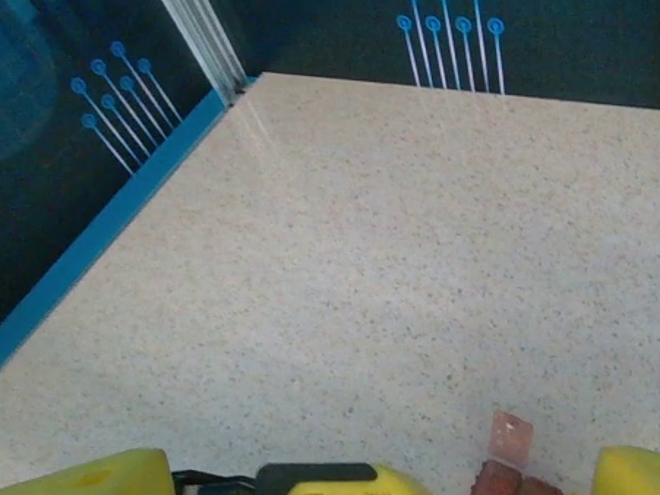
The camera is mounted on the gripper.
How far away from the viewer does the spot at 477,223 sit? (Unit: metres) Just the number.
0.548
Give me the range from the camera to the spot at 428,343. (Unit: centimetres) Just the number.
48.3
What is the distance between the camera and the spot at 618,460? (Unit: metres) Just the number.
0.080
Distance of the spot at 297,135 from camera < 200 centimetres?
yes
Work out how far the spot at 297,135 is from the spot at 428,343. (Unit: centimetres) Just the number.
35.7
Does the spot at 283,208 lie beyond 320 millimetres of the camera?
yes
